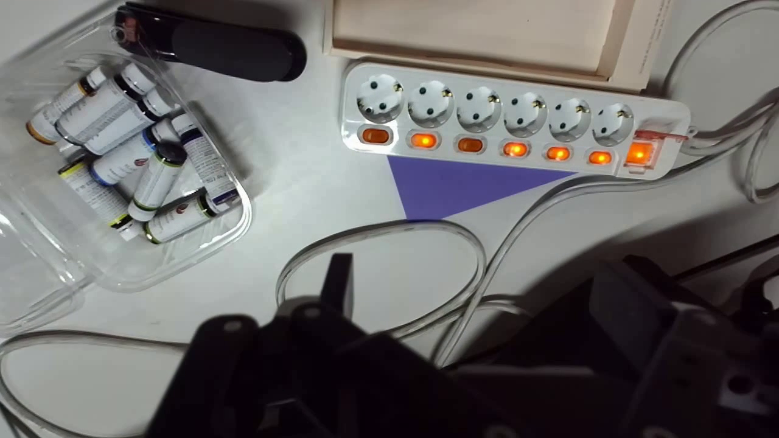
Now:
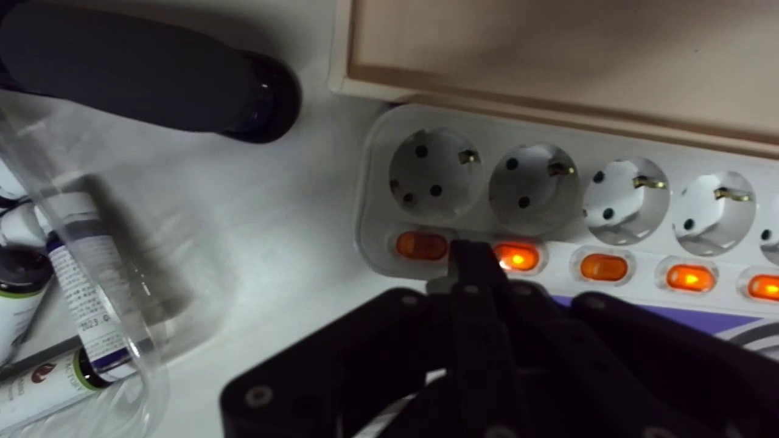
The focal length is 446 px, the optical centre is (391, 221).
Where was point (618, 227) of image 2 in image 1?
[481, 123]
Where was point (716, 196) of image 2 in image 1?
[533, 105]
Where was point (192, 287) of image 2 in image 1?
[252, 163]
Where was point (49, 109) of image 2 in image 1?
[168, 66]
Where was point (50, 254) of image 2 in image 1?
[184, 145]
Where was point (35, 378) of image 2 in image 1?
[178, 211]
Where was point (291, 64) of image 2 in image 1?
[299, 34]
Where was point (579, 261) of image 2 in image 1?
[457, 142]
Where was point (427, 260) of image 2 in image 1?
[378, 143]
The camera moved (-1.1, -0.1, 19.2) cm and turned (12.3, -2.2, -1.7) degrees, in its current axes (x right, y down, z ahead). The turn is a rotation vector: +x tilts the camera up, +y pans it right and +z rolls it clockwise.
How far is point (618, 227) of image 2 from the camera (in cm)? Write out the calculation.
Match in image 1: (481, 123)
Lens distortion: small
Without the rotation = (481, 123) rotated by (-12.3, 2.2, 1.7) degrees = (498, 223)
Disparity in x = 498 - 618 = -120 px
Pixels from centre = 498 - 391 = 107 px
Depth = (focal length · move right - pixels from centre · move ahead) / disparity = (446 · (-1.1) - 107 · 19.2) / (-120) = (-490.6 - 2054.4) / (-120) = -2545 / (-120) = 21.2 cm
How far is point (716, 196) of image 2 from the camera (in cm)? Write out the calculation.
Match in image 1: (533, 105)
Lens distortion: small
Without the rotation = (533, 105) rotated by (-12.3, 2.2, 1.7) degrees = (549, 207)
Disparity in x = 549 - 716 = -167 px
Pixels from centre = 549 - 391 = 158 px
Depth = (focal length · move right - pixels from centre · move ahead) / disparity = (446 · (-1.1) - 158 · 19.2) / (-167) = (-490.6 - 3033.6) / (-167) = -3524.2 / (-167) = 21.1 cm
